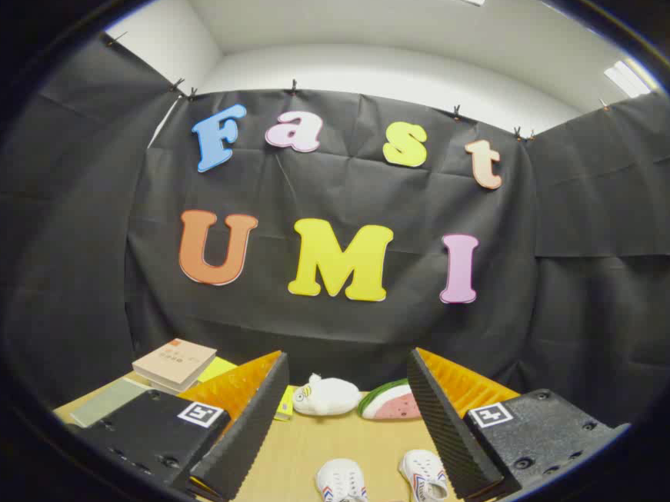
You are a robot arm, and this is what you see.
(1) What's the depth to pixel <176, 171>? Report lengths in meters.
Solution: 0.887 meters
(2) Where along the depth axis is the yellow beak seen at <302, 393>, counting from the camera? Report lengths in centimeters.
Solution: 55.7 centimeters
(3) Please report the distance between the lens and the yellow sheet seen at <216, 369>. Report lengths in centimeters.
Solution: 55.3 centimeters
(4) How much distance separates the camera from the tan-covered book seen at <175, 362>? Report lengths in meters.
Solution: 0.506 meters
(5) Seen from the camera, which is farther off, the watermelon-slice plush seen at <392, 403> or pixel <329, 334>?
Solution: pixel <329, 334>
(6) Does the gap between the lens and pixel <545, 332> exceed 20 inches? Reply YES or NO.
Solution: YES
